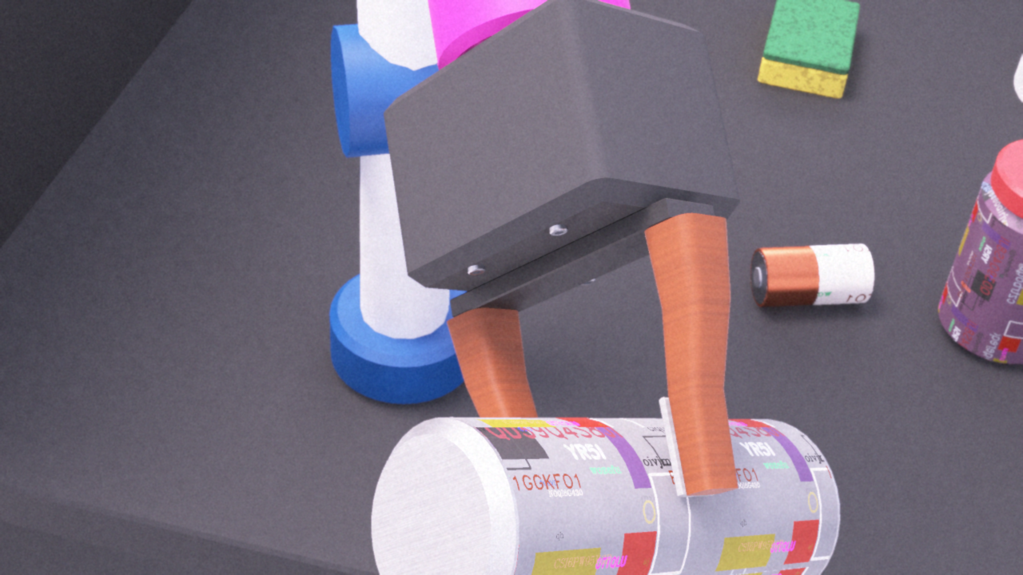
**Question:** Would you mind estimating how wide the battery at pixel <811, 275> is? Round it. Tell me briefly.
**Answer:** The span of the battery at pixel <811, 275> from edge to edge is 3 centimetres.

**Question:** How long is the battery at pixel <811, 275> at its longest point? Round it. Tell me briefly.
**Answer:** The actual length of the battery at pixel <811, 275> is close to 7 centimetres.

